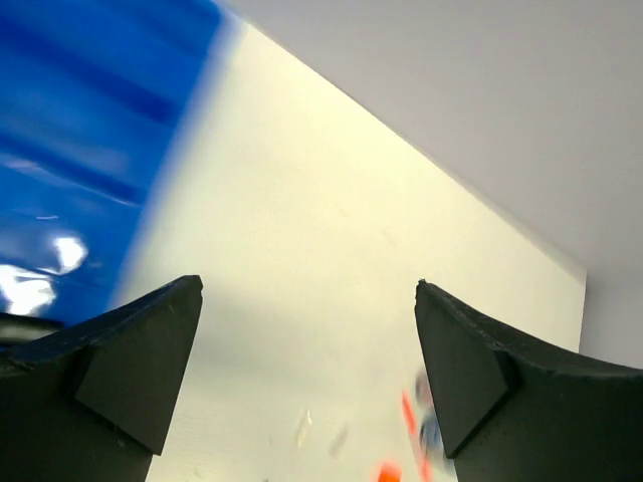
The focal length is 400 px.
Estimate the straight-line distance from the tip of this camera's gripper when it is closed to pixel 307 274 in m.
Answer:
0.303

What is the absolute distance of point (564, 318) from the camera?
74.0cm

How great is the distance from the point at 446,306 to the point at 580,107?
430 millimetres

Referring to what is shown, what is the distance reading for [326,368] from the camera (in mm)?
453

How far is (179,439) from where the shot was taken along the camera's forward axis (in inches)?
14.30

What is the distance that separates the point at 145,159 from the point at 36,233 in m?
0.109

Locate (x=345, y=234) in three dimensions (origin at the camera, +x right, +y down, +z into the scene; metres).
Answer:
(0.029, -0.013, 0.485)

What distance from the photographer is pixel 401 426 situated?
1.657 ft

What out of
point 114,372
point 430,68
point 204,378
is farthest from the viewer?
point 430,68

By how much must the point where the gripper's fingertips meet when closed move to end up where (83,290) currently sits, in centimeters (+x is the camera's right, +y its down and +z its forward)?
(-19.4, 2.2, 18.0)

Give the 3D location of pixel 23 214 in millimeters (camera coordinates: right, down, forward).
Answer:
(-238, -24, 312)

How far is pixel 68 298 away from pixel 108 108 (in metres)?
0.170

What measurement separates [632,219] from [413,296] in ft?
1.180

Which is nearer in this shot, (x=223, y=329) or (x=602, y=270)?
(x=223, y=329)

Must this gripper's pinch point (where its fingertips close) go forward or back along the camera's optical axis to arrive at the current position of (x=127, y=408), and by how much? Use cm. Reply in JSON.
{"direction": "back", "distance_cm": 5.4}

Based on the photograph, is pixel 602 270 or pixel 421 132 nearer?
pixel 421 132

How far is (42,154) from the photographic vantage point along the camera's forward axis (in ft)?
1.056

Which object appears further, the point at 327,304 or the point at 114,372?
the point at 327,304

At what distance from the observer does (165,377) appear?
4.64 inches

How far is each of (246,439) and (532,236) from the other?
59.2cm

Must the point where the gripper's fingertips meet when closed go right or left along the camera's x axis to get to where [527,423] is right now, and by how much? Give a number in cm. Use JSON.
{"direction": "right", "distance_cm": 4.2}

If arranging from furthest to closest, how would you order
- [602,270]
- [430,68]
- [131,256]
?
[602,270], [430,68], [131,256]

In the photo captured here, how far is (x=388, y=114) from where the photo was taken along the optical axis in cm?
52.8

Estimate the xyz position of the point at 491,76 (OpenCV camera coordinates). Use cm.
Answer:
(18.3, -18.1, 42.1)

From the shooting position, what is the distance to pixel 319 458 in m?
0.439

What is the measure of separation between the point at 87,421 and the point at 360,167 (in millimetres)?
458

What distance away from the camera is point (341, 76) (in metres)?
0.488
